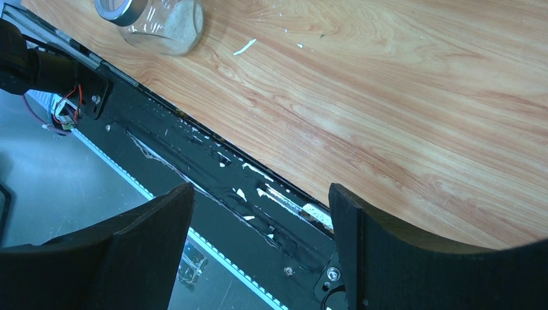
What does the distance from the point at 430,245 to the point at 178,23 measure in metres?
0.331

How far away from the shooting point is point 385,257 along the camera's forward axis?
3.00 inches

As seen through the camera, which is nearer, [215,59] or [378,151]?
[378,151]

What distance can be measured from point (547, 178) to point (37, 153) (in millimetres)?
746

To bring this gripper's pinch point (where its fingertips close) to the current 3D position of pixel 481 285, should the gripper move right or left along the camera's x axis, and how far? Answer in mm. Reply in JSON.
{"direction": "right", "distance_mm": 41}

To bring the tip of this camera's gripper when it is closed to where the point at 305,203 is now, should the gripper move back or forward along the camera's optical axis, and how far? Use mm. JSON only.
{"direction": "forward", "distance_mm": 155}

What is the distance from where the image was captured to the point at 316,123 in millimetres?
298

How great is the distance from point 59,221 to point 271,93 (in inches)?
18.24

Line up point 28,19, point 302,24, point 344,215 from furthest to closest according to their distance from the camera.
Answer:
point 28,19, point 302,24, point 344,215

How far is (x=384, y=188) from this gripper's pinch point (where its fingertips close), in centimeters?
16.6

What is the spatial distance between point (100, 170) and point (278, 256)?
331 mm

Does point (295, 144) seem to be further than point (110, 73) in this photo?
No

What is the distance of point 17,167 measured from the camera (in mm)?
564

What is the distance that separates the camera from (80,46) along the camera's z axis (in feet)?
1.607

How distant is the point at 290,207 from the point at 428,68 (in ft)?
0.637

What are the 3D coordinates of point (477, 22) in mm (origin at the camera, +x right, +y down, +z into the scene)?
(178, -113, 237)

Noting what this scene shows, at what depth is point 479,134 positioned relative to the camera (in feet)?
0.774

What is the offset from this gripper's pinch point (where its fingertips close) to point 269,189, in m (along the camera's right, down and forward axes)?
(0.004, 0.022, 0.173)

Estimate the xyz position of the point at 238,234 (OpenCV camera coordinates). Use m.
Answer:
(-0.040, 0.098, 0.335)

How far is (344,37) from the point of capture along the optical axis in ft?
0.939

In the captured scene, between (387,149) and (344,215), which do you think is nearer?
(344,215)

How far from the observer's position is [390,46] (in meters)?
0.267

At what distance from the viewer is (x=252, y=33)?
0.332m

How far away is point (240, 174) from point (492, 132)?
0.252m

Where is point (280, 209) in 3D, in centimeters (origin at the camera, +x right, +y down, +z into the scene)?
(1.0, 6.4, 31.5)

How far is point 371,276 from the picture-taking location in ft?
0.285

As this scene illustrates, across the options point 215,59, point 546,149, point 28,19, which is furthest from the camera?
point 28,19
